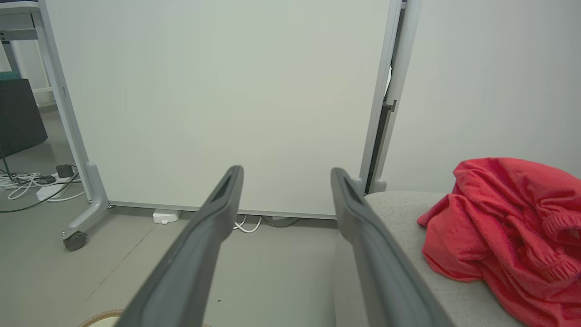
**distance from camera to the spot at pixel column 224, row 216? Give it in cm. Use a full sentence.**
The spot at pixel column 224, row 216 sits 8.3 cm from the camera.

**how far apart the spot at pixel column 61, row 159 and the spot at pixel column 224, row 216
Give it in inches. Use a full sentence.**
The estimated distance from the spot at pixel column 224, row 216 to the spot at pixel column 61, row 159 is 77.8 in.

